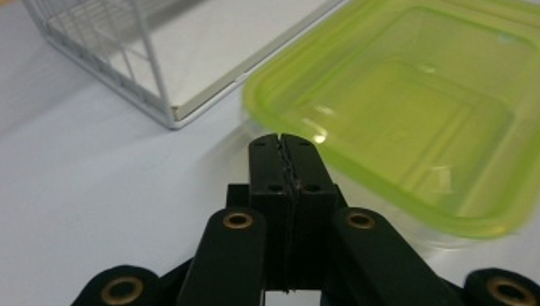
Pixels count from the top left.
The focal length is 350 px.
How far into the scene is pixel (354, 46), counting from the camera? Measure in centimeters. I'd say 21.6 centimeters.
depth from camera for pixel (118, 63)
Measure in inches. It's 8.5 inches away.
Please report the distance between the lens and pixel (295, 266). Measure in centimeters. 8.1 centimeters, roughly.
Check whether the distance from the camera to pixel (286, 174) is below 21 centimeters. yes
